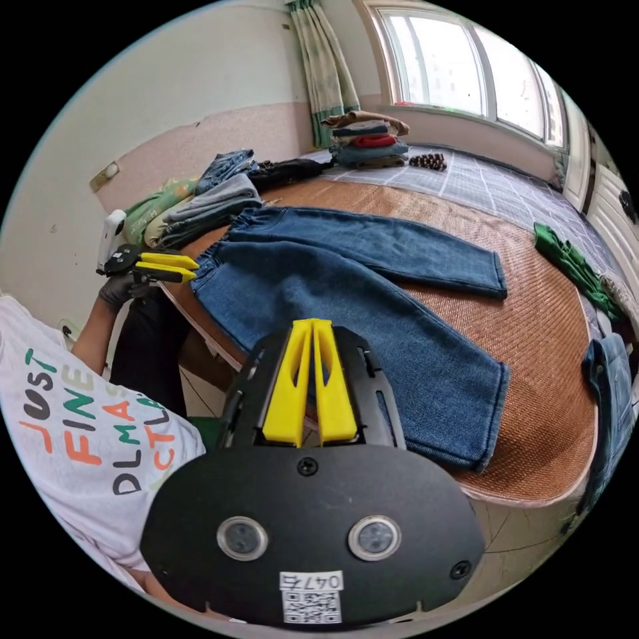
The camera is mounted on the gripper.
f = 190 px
Depth reading at point (x=360, y=293)? Answer: 361 millimetres
Does point (x=425, y=265) lie beyond 900 millimetres of the camera? Answer yes or no. Answer: No
What's the difference between how far point (x=217, y=198) is and how far point (x=458, y=387) is from the camera? Answer: 497 millimetres
Which object, point (x=192, y=446) or point (x=488, y=336), has more distance to the camera? Answer: Point (x=192, y=446)
I'd like the distance from the camera to point (x=247, y=278). Answer: 468 millimetres
Next, the distance between point (x=458, y=387) and point (x=425, y=265). Answer: 290 millimetres
